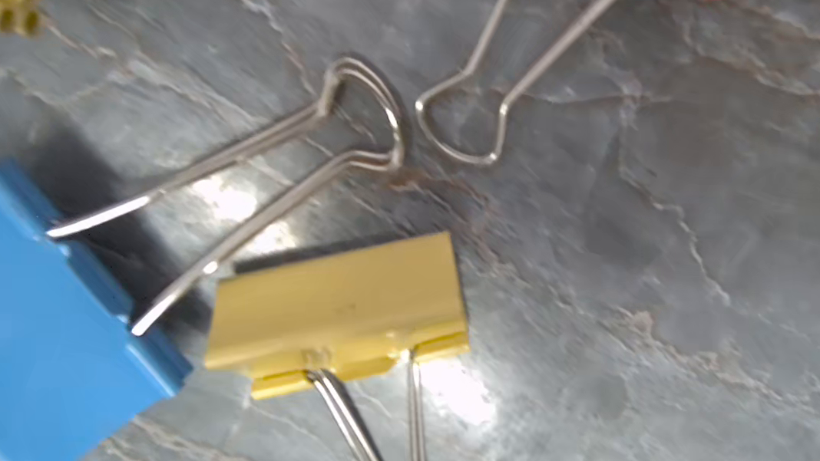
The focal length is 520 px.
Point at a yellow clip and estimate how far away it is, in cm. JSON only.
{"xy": [337, 312], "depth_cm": 10.4}
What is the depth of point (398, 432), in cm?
13.5
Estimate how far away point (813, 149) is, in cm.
12.4
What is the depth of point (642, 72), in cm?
11.3
